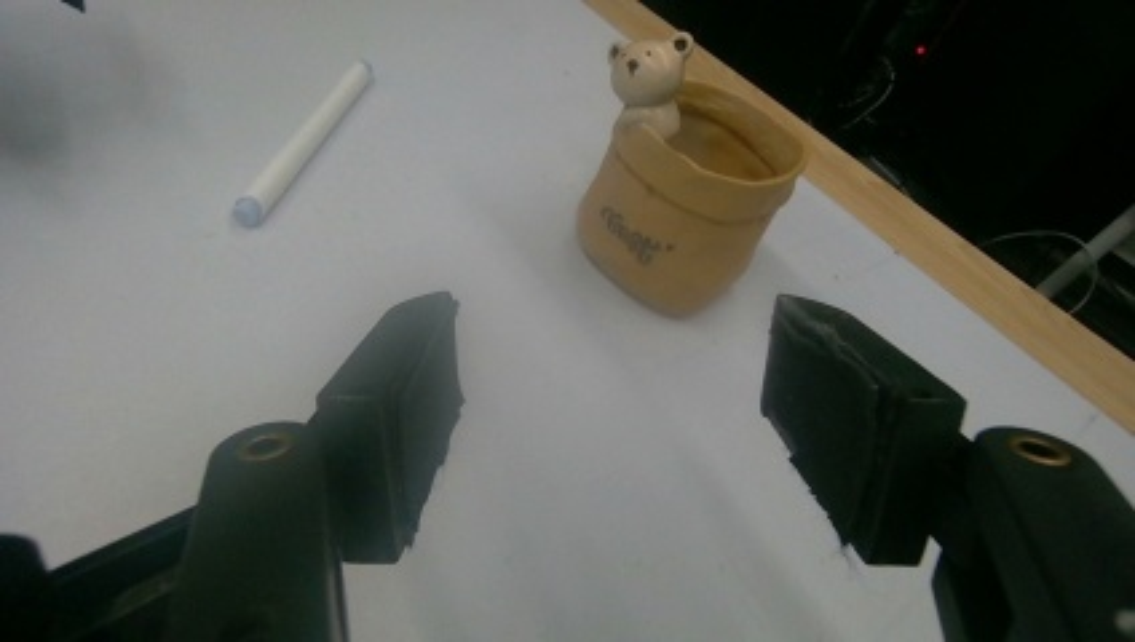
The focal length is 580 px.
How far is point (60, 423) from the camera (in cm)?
18.6
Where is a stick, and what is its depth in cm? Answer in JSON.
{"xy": [303, 148], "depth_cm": 28.7}
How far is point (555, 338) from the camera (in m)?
0.246
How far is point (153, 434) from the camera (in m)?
0.189
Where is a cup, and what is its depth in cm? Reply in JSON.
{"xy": [689, 218], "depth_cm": 22.9}
